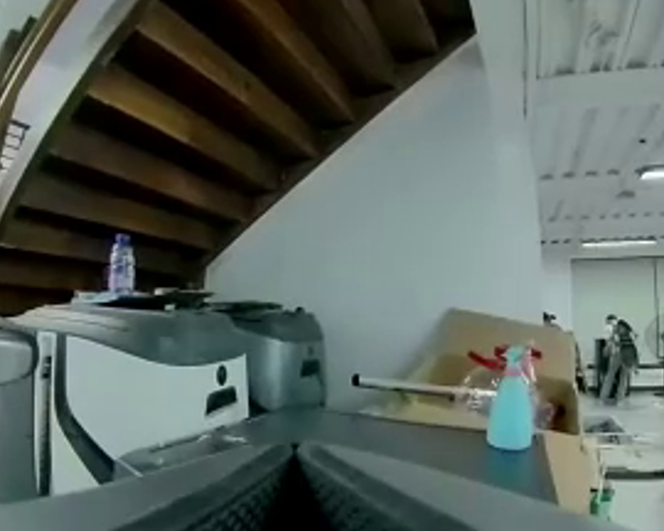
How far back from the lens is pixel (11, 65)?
Pixel (11, 65) is at a depth of 4.0 feet.
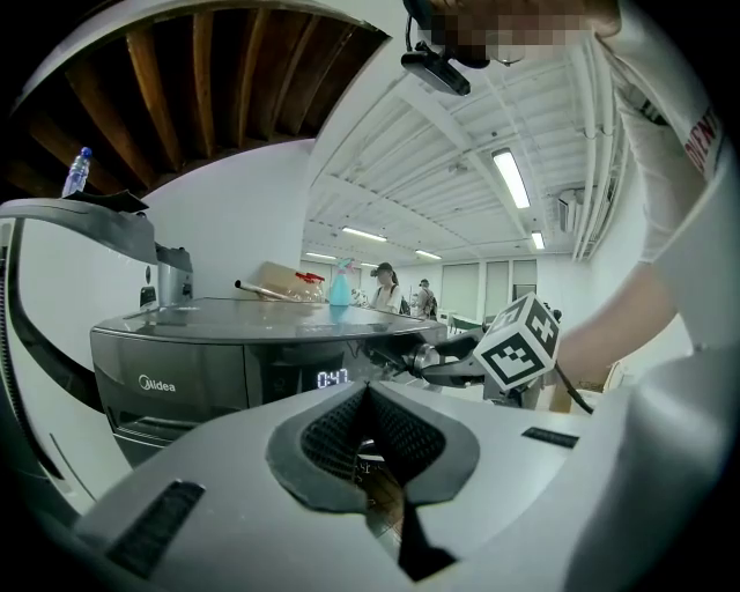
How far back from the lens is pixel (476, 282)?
Pixel (476, 282) is at a depth of 14.2 feet.
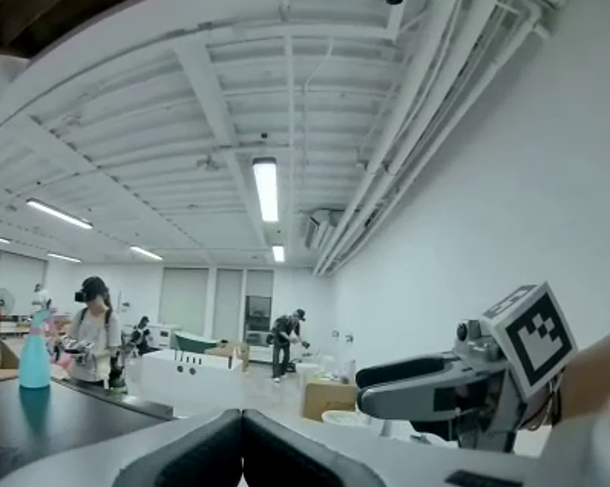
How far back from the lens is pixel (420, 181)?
Pixel (420, 181) is at a depth of 7.0 feet.
